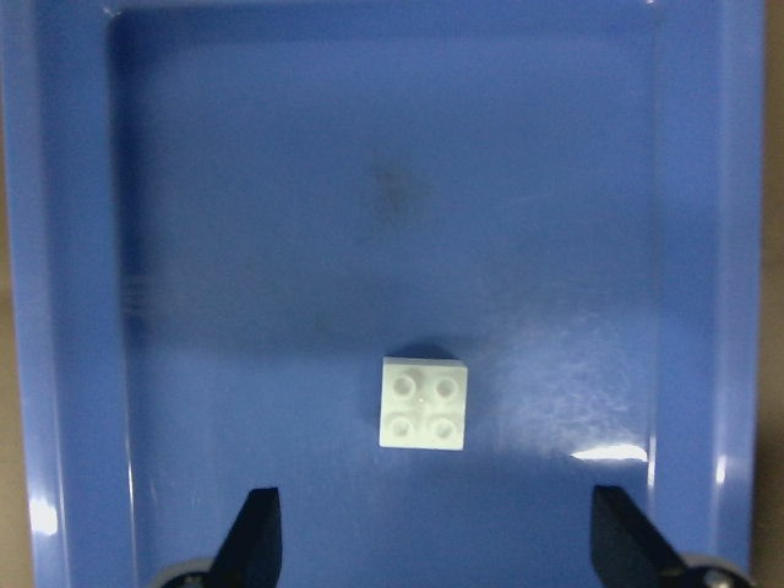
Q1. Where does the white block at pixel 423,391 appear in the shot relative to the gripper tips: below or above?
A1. above

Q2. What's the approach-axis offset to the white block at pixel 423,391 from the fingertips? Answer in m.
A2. 0.078

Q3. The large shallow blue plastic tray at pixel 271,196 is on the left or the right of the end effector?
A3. left

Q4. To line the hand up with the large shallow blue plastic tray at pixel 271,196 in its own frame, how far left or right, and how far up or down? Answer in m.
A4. 0.067 to the left, 0.092 up

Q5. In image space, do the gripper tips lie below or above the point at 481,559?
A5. above

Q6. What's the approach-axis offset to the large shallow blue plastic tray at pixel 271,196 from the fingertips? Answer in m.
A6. 0.100

